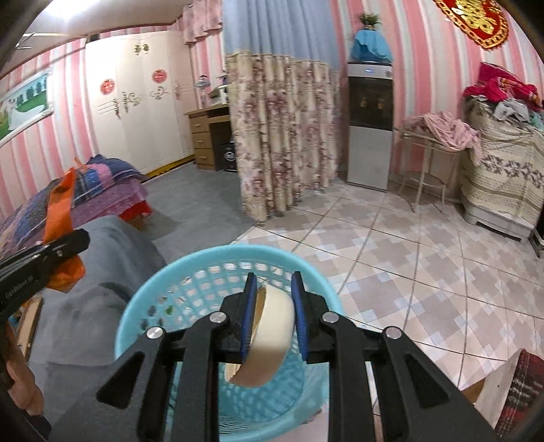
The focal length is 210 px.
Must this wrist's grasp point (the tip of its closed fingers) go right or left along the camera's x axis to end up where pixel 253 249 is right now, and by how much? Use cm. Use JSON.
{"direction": "left", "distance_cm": 2.7}

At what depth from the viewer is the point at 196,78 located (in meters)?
2.428

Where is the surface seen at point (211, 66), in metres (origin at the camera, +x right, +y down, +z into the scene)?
(-0.833, -2.143, 2.183)

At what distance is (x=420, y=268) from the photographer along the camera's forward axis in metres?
0.814

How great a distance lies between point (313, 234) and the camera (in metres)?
1.140

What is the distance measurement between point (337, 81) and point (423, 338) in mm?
1804

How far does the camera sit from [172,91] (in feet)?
7.462

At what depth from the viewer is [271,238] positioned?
113.8cm

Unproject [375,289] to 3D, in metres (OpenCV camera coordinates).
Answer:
(0.434, 0.276, 0.775)

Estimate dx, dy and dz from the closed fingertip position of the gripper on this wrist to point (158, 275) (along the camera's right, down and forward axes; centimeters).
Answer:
(-15.6, 3.4, 11.9)

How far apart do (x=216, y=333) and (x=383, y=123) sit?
1672 millimetres

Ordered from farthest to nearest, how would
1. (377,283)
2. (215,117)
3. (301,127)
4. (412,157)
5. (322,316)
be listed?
(215,117), (412,157), (301,127), (377,283), (322,316)

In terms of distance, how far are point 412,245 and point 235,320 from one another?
3.861 feet

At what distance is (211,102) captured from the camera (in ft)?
7.433

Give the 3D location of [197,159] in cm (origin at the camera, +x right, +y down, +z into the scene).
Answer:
(-94.4, -79.7, 241.9)

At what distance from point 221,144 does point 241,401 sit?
2322mm

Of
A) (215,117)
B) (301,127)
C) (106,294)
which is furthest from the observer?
(215,117)

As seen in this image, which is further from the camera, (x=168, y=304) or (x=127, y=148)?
(x=127, y=148)

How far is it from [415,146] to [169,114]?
9.642 ft

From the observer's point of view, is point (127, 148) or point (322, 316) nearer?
point (322, 316)

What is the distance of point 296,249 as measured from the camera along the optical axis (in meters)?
1.047

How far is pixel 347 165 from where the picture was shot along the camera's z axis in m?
1.715

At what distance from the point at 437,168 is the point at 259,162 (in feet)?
4.792

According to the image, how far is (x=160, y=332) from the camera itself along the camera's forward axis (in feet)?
0.199

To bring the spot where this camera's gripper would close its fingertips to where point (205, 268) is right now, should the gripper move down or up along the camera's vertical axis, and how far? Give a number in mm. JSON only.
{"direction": "down", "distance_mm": 29}

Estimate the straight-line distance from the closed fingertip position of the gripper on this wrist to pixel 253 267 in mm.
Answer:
172

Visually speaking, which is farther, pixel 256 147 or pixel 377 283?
pixel 256 147
